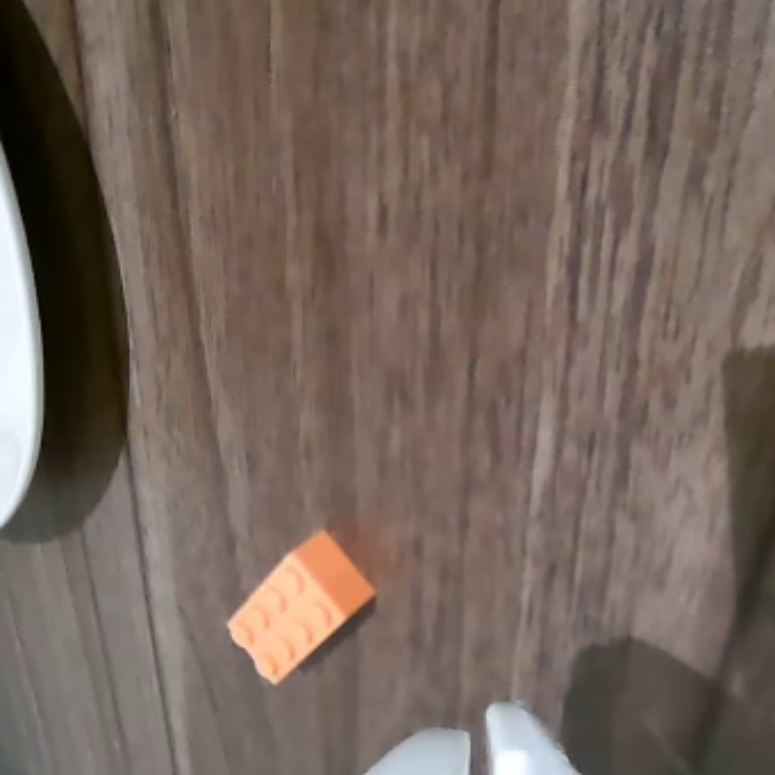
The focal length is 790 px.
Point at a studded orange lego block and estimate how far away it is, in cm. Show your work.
Position in the image: (303, 607)
Endpoints: (268, 573), (329, 641)
Size in pixels = sqrt((329 - 268)**2 + (641 - 573)**2) = 91 px
Physical size ~ 1.7 cm
Depth = focal length * physical size / size in pixels = 790 * 1.7 / 91 = 14.8 cm
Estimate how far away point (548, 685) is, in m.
0.128
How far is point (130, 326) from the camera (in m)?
0.161
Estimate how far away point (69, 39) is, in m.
0.144
